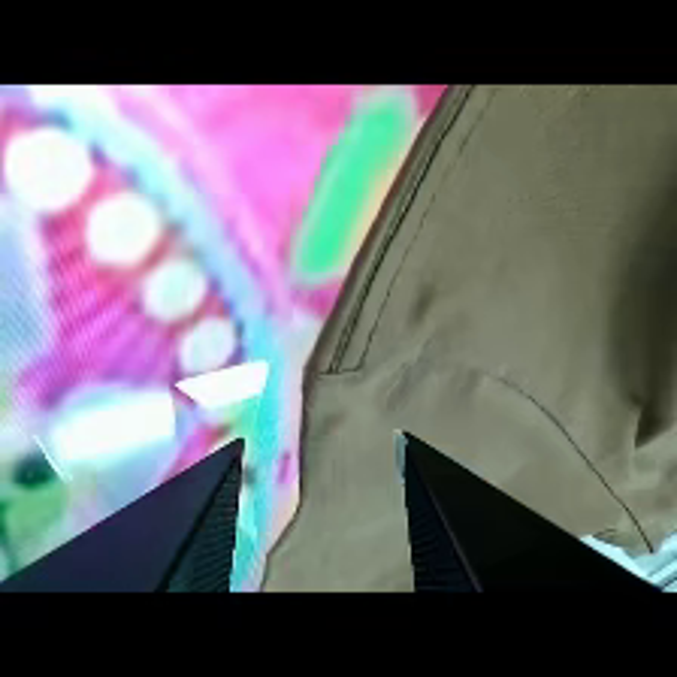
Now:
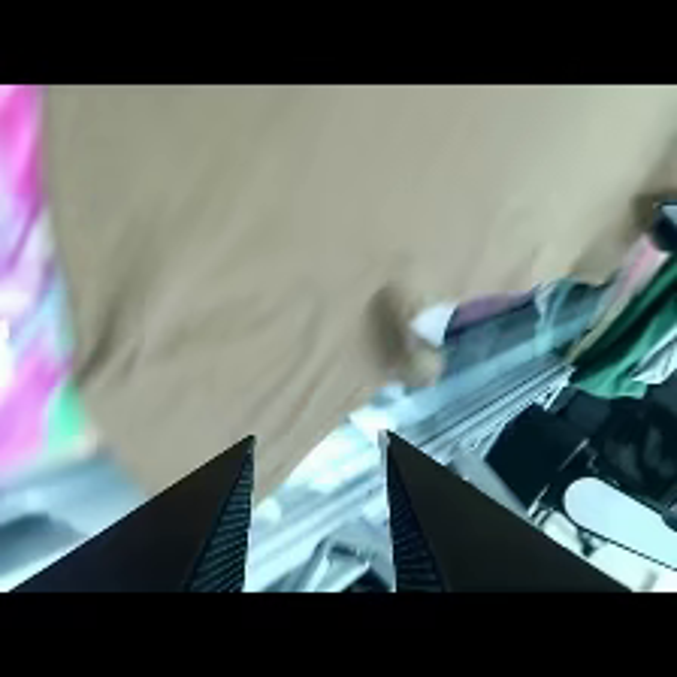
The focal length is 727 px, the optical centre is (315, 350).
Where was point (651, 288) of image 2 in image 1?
out of view
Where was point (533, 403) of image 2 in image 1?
out of view
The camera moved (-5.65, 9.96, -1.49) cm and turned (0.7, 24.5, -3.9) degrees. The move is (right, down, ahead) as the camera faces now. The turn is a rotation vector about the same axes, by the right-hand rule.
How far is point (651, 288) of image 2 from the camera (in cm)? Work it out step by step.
In image 1: out of view, so can't triangulate
Estimated depth ≈ 93.7 cm
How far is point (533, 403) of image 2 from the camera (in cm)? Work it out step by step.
In image 1: out of view, so can't triangulate
Estimated depth ≈ 84.2 cm
